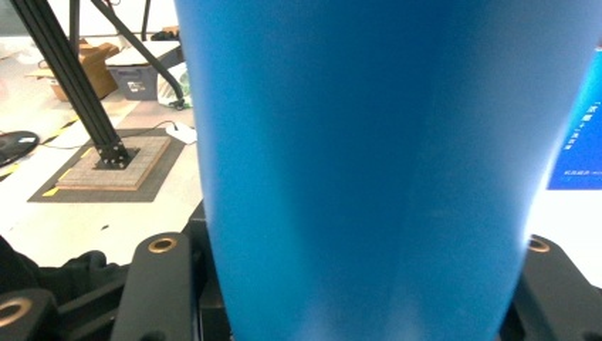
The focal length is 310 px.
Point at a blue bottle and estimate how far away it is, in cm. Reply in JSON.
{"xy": [384, 107], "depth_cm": 4.0}
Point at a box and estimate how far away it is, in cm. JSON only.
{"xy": [132, 71], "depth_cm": 182.8}
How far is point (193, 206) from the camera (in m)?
1.257
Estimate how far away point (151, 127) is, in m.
1.723
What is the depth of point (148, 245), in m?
0.077
